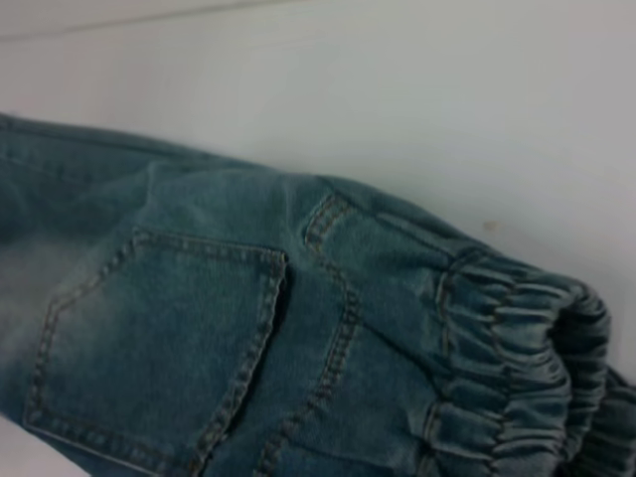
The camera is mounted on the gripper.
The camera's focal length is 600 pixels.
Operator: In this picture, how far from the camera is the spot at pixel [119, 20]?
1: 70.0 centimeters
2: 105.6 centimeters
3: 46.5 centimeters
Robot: 3
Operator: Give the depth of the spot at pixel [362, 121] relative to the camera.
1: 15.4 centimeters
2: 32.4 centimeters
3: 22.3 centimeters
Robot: 2
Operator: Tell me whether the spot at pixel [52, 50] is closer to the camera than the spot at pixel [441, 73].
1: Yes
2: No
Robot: 2
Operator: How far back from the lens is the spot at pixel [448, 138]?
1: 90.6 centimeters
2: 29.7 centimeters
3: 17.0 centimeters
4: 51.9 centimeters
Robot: 2
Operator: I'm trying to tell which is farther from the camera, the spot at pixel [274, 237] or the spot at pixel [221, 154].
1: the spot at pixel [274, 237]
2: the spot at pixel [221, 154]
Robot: 2
